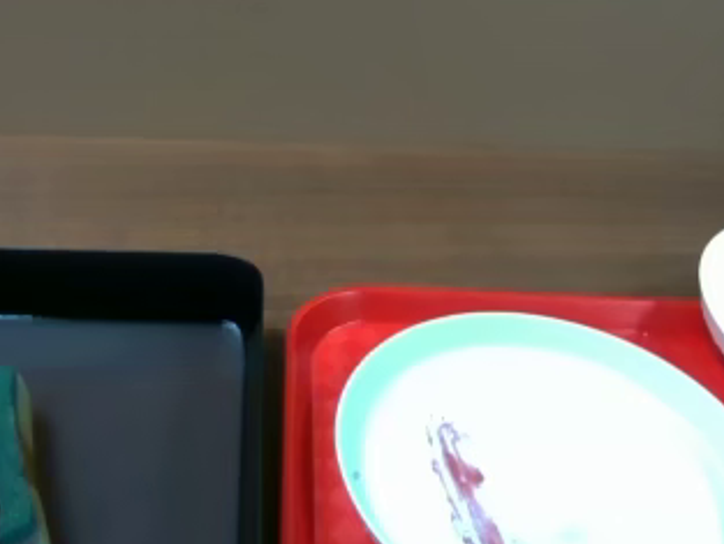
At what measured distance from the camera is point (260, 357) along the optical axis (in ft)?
1.155

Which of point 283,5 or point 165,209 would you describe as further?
point 283,5

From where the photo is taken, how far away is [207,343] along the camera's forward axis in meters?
0.380

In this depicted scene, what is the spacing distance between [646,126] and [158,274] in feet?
1.547

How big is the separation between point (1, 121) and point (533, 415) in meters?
0.450

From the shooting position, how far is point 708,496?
12.73 inches

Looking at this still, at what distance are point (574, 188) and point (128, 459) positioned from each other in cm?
40.5

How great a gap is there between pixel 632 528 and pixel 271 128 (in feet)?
1.348

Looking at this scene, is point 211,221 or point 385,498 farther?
point 211,221

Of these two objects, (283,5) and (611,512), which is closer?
(611,512)

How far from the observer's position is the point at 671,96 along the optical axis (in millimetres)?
646

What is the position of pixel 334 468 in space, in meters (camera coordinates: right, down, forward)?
(-0.012, 0.082, 0.321)

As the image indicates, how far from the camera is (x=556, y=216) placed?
0.544 metres

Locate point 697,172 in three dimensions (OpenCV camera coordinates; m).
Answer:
(0.291, -0.086, 0.643)

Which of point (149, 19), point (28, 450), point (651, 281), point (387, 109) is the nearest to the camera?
point (28, 450)

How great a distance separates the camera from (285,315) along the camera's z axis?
1.355 feet

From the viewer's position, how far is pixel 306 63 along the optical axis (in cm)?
57.8

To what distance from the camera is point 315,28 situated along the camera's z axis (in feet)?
1.850

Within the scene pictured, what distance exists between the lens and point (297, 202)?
0.523m

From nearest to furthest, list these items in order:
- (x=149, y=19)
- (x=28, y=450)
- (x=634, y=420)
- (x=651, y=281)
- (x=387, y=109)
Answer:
(x=28, y=450)
(x=634, y=420)
(x=651, y=281)
(x=149, y=19)
(x=387, y=109)

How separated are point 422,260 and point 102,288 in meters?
0.195

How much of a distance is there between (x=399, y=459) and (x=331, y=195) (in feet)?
0.836

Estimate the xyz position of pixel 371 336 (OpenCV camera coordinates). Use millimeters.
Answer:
(5, 34, 399)
